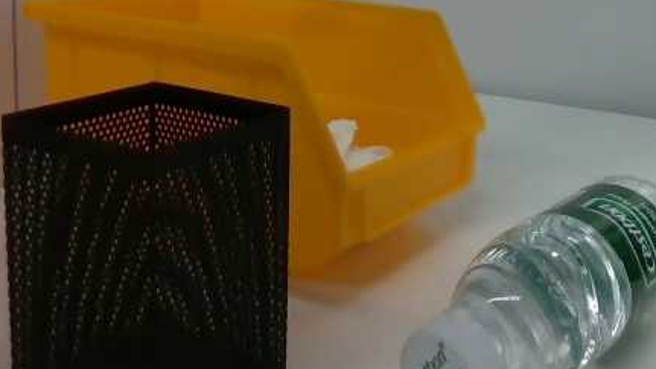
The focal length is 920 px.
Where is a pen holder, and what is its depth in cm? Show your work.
Position in the image: (148, 258)
Edge pixels: (6, 247), (288, 247)
Size in pixels = 288 - 6 = 282 px
Real size ≈ 9.7 cm
Distance = focal length * real size / size in pixels = 920 * 9.7 / 282 = 31.6 cm
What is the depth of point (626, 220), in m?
0.403
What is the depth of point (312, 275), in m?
0.463
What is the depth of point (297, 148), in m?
0.422
